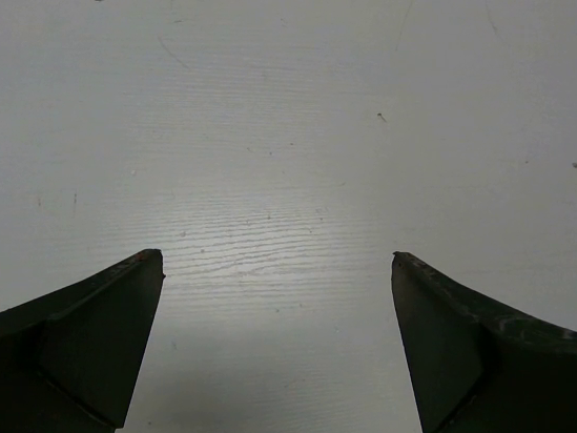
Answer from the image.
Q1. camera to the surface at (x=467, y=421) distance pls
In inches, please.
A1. 3.4 inches

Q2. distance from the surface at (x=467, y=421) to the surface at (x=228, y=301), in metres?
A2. 0.241 metres

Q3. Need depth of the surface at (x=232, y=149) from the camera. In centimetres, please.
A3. 33.9 centimetres

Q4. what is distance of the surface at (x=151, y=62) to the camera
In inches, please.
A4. 13.5 inches

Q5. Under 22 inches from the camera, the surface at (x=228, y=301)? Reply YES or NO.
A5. YES

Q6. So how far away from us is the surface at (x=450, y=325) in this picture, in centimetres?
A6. 9.4 centimetres

